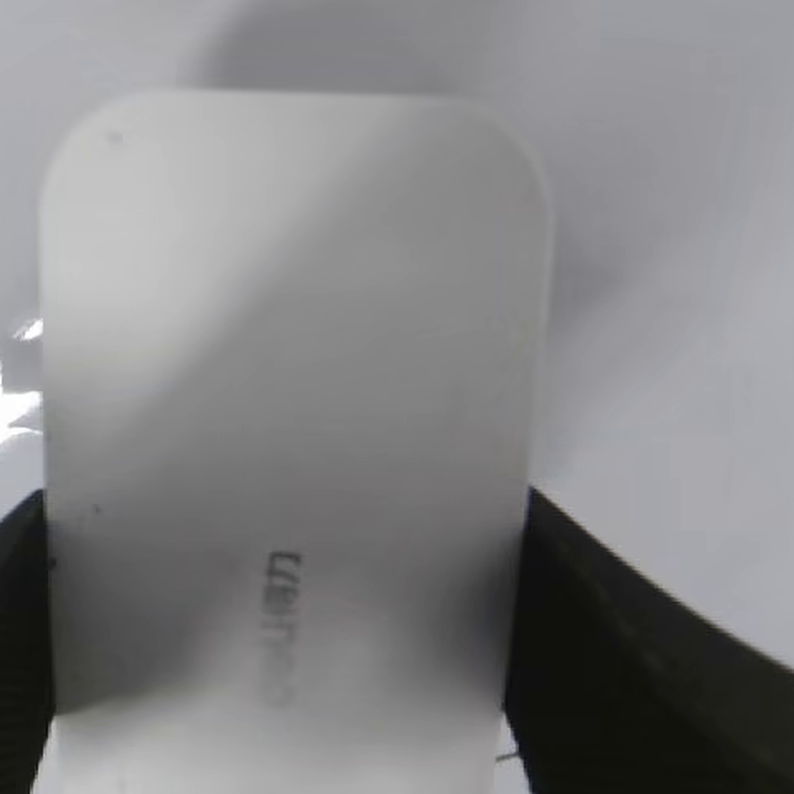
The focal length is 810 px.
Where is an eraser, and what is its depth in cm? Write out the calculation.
Location: (290, 380)
Opposite edges: (45, 442), (527, 442)
Size in pixels = 527 - 45 = 482 px
Actual size ≈ 6.1 cm
Depth = focal length × actual size / size in pixels = 810 × 6.1 / 482 = 10.3 cm
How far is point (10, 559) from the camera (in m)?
0.09
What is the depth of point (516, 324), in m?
0.10
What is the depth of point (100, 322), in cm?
10.1
